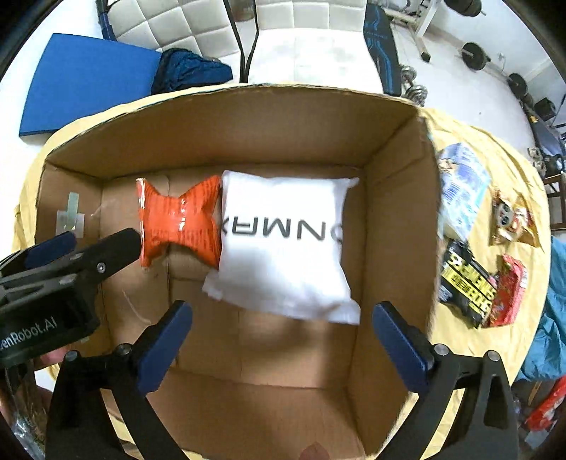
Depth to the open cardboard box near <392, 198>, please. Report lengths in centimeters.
13.5

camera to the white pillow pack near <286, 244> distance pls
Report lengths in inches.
5.5

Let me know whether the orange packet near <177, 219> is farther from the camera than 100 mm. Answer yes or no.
yes

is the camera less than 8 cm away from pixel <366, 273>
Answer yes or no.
no

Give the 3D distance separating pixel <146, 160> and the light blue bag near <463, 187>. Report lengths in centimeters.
31.5

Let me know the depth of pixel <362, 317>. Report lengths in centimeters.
18.1

